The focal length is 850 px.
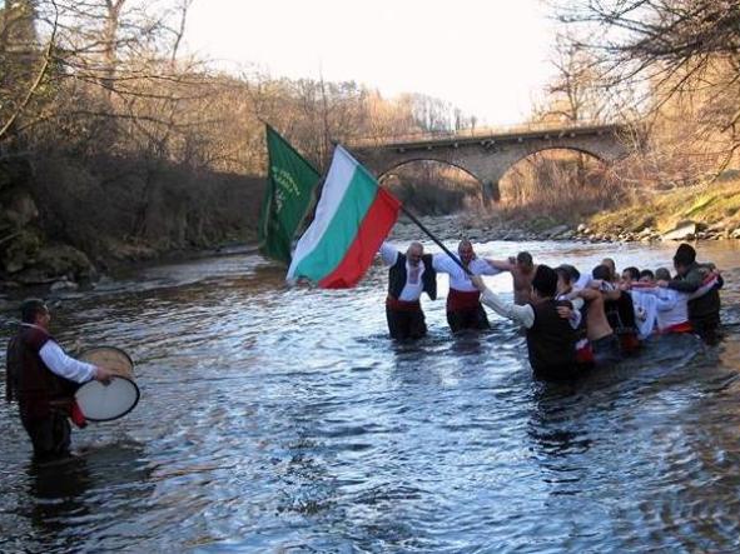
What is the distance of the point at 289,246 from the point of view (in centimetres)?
1117

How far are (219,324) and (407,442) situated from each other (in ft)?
36.3

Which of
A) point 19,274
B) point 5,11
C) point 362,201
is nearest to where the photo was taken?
point 362,201

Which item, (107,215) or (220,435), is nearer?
(220,435)

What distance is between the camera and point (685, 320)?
12783 millimetres

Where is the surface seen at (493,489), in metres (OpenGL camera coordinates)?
(1.06, -1.82, -7.30)

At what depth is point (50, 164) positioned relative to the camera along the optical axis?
34876mm

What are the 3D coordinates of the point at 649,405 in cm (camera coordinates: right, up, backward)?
(309, -143, -940)

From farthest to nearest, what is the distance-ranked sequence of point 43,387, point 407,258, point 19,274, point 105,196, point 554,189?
point 554,189 → point 105,196 → point 19,274 → point 407,258 → point 43,387

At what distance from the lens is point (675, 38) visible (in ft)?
34.9

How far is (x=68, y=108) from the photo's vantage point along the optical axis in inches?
1111

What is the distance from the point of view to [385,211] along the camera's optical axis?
418 inches

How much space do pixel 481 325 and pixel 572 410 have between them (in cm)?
594

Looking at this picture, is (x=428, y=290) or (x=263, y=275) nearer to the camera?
(x=428, y=290)

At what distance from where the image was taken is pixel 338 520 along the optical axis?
683 centimetres

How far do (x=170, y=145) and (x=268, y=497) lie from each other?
157 ft

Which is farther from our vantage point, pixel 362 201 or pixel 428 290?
pixel 428 290

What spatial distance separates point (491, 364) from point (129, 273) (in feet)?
89.5

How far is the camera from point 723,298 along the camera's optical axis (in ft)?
55.8

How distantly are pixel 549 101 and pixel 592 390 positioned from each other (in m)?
8.48

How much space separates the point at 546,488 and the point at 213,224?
5532cm

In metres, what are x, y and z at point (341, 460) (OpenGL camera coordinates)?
(-0.28, -1.82, -8.42)

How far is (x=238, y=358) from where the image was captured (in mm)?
14733
